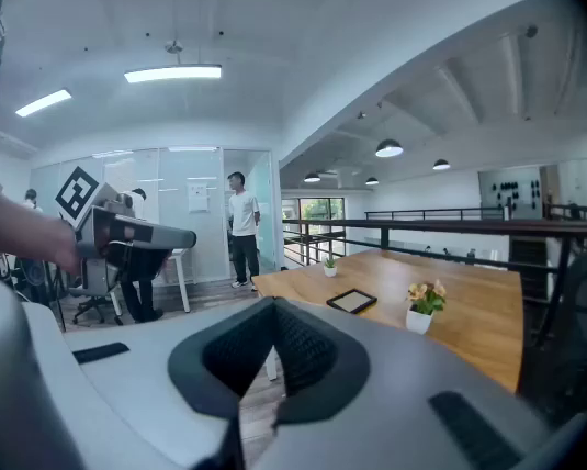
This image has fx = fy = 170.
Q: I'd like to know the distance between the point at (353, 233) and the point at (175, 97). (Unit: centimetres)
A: 731
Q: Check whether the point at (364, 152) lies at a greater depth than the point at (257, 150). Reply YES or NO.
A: YES
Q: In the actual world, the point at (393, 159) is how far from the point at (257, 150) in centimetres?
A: 491
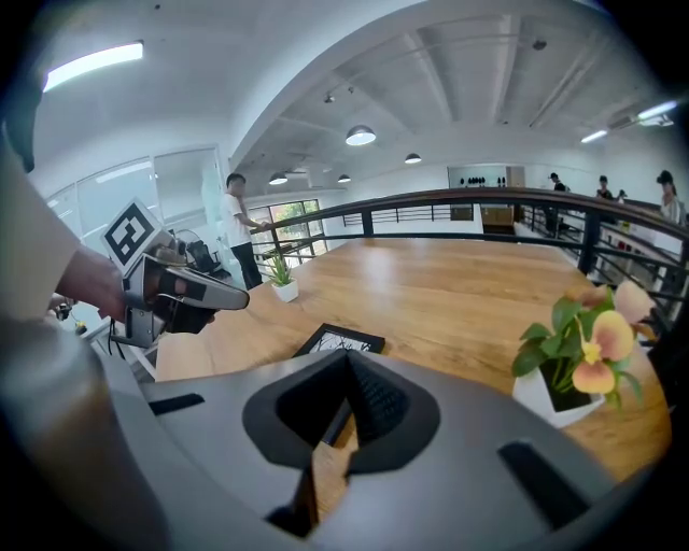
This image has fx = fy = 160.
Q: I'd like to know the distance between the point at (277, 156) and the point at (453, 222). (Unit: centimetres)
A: 567
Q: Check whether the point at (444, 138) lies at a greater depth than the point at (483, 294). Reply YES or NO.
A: YES
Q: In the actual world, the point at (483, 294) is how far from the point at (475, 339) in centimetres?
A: 14
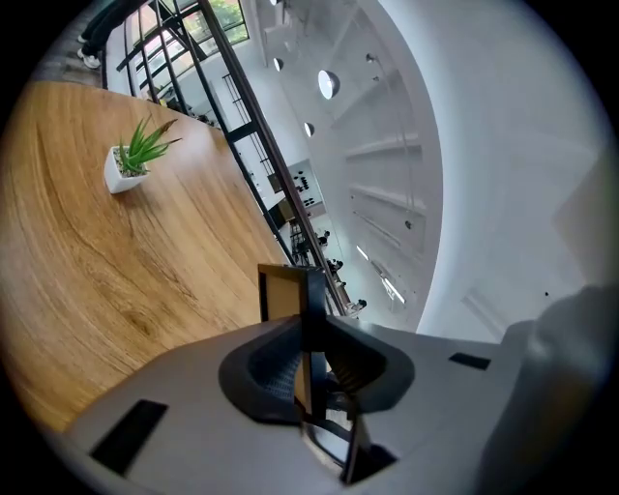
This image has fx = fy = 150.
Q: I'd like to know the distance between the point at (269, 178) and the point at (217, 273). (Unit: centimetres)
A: 570
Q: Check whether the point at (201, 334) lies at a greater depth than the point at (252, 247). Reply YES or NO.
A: NO
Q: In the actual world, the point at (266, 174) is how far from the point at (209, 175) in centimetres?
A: 546
